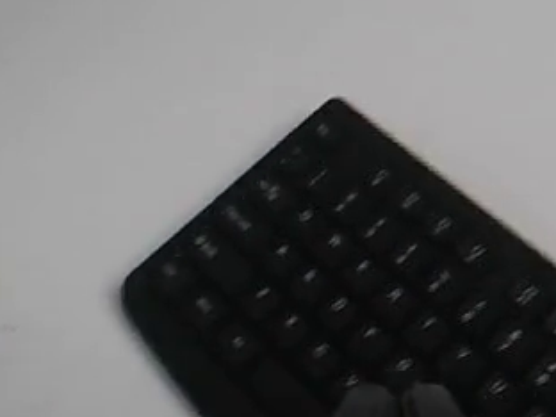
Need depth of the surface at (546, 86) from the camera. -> It's about 40.7 cm away.
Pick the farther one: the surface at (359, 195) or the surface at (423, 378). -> The surface at (359, 195) sits farther back.
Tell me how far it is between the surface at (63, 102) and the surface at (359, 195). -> The distance is about 18.4 cm.
